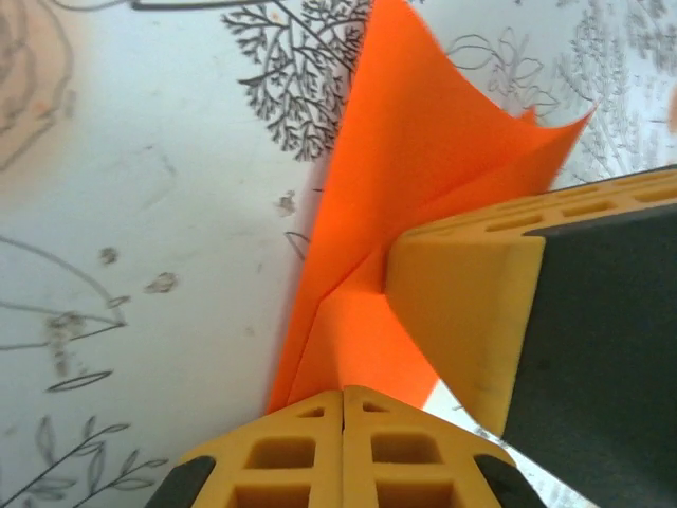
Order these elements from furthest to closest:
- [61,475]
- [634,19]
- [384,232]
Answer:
[634,19] > [384,232] > [61,475]

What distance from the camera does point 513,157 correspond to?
0.122m

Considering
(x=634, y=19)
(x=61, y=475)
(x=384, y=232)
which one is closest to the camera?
(x=61, y=475)

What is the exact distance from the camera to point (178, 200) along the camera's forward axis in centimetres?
6.5

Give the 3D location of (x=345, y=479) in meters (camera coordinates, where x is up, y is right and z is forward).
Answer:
(-0.032, 0.002, 0.058)

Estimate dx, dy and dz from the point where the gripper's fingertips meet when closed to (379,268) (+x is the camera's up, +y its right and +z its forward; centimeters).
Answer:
(3.2, 0.8, 0.1)

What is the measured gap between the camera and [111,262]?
6.1 centimetres

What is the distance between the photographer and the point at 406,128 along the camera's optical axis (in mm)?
91

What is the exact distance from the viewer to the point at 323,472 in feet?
0.193

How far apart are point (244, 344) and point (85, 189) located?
37 mm

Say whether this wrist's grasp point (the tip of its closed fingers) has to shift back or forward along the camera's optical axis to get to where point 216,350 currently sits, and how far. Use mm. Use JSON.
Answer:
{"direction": "back", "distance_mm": 20}

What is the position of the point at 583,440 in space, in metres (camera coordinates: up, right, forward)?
(-0.029, 0.039, 0.064)

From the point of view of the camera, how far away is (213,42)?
65 millimetres

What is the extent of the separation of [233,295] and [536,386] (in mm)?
53

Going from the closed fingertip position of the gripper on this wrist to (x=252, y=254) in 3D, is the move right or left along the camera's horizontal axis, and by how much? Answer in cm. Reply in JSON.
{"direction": "left", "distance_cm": 1.7}

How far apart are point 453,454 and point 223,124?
6.4cm

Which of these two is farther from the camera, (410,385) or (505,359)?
(410,385)

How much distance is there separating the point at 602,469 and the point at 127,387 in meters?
0.075

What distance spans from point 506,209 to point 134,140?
0.079 meters

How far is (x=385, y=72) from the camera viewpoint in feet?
0.280

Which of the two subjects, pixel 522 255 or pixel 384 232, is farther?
pixel 384 232

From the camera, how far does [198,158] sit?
0.067 metres

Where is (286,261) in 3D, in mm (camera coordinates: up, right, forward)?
(-1, -9, 80)

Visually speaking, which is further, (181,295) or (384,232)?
(384,232)

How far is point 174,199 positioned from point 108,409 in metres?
0.034

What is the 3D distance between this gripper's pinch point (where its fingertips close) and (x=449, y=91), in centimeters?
7.7

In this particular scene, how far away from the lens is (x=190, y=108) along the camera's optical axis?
0.211 ft
